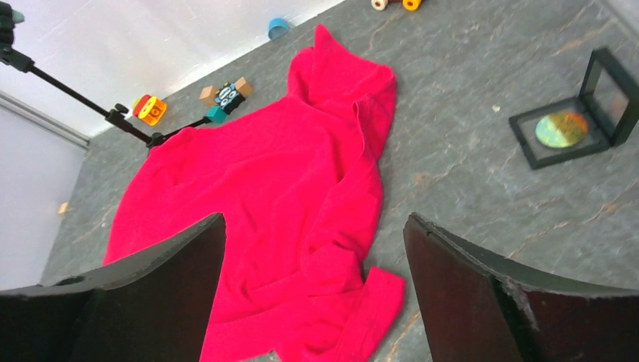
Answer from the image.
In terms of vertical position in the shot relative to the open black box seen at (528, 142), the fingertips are further down.
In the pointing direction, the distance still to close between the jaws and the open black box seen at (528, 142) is 18 centimetres.
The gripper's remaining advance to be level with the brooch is 17 centimetres.
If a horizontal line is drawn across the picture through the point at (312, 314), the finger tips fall above it.
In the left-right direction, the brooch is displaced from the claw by 26 centimetres right.
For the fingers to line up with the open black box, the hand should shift 23 centimetres right.
